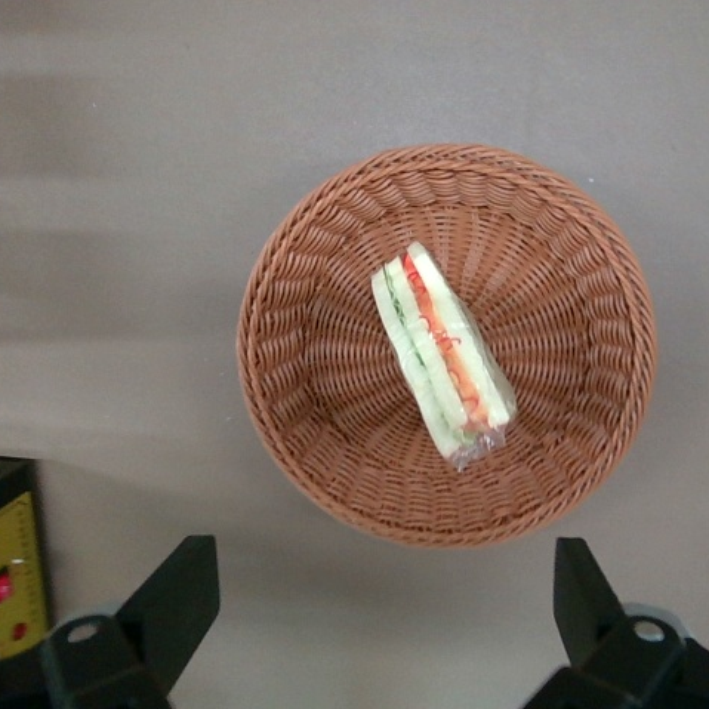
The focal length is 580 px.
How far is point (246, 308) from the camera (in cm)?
39.7
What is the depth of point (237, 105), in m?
0.414
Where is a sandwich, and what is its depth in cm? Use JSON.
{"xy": [446, 363], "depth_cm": 35.5}
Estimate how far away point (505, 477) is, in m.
0.462
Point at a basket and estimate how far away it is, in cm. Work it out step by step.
Position in the image: (313, 444)
Opposite edges: (237, 346), (656, 346)
Size in pixels = 656 - 237 = 419 px
True size ~ 29.1 cm
Distance from the camera = focal length * true size / size in pixels = 580 * 29.1 / 419 = 40.3 cm
